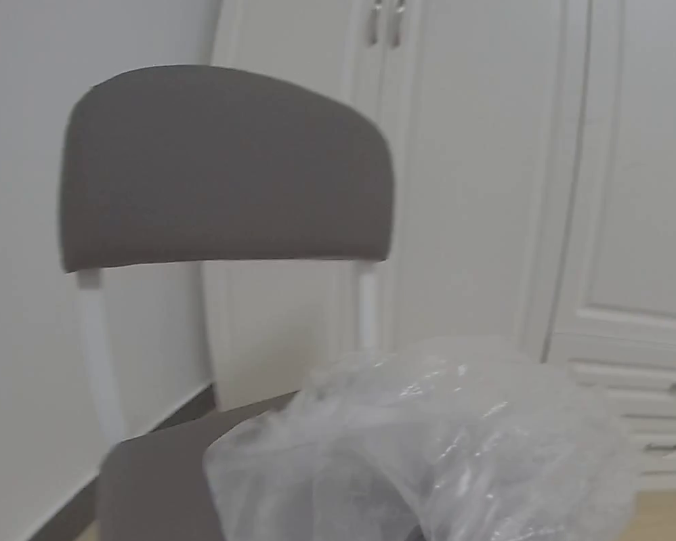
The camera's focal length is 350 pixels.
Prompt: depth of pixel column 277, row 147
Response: 15.7 in

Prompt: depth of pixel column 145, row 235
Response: 13.1 in

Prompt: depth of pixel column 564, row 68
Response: 22.1 in

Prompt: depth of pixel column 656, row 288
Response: 21.4 in

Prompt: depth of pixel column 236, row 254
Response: 15.4 in

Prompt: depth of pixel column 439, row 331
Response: 27.6 in

